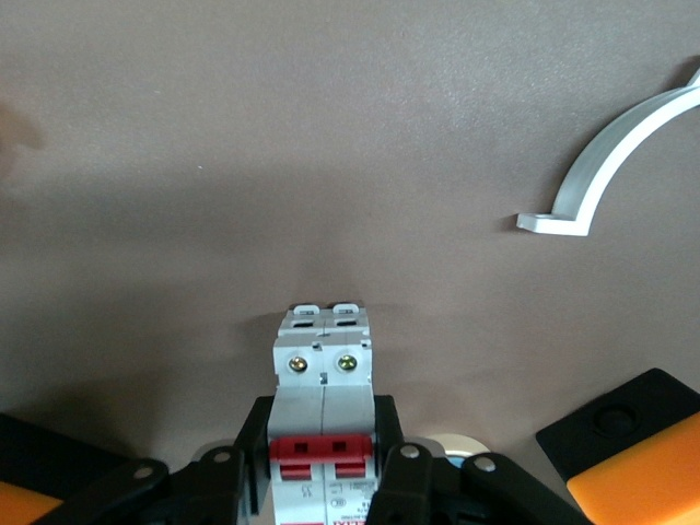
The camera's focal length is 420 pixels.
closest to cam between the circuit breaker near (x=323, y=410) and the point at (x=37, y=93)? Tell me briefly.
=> The circuit breaker near (x=323, y=410), I think.
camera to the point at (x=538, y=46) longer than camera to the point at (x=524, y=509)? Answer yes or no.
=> yes
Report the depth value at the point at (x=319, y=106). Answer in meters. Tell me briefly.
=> Roughly 0.169 m from the viewpoint.
